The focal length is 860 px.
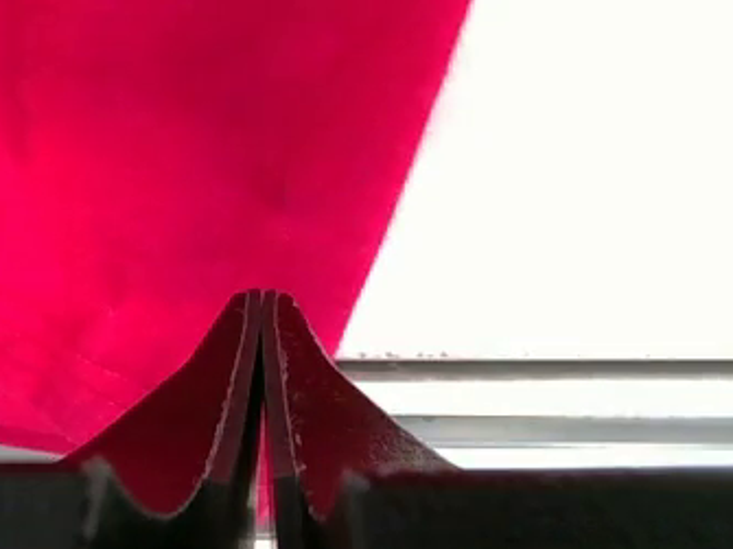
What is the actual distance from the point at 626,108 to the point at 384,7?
0.052 metres

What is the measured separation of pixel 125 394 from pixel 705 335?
126 mm

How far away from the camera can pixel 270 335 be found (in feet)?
0.392

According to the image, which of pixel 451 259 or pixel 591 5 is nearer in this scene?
pixel 591 5

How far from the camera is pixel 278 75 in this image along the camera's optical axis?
6.14 inches

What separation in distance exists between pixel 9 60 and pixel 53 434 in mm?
84

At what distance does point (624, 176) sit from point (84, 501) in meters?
0.159

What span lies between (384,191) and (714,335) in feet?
0.263

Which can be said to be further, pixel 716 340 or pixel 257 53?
pixel 716 340

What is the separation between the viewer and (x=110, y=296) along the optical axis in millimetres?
178

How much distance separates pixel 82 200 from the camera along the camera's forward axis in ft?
0.551

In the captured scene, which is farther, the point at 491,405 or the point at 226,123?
the point at 491,405

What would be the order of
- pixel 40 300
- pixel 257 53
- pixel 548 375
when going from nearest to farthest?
pixel 257 53 → pixel 40 300 → pixel 548 375

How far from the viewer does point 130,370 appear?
18.4 cm

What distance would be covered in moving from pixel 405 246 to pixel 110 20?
0.247 ft

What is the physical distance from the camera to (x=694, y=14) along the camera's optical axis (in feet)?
0.527

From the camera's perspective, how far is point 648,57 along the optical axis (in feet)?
0.539

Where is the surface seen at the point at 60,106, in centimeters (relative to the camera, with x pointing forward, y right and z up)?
(15.9, -5.9, 3.2)

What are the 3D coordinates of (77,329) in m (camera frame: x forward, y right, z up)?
(0.181, -0.062, -0.012)

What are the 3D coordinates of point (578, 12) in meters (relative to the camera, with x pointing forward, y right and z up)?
(0.160, 0.039, 0.049)

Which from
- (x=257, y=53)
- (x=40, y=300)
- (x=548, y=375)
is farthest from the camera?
(x=548, y=375)

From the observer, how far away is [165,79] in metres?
0.156

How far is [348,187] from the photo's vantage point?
0.171 meters
